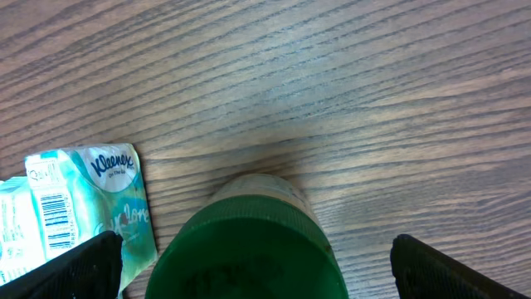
Approach-axis distance from fingertips to the teal packet at column 85, row 181, please. Answer in centimeters.
3.4
Can you see if the teal packet at column 85, row 181 is left of the fingertips?
Yes.
how far the green-lidded jar from gripper fingers
Answer in centimeters.
1.8
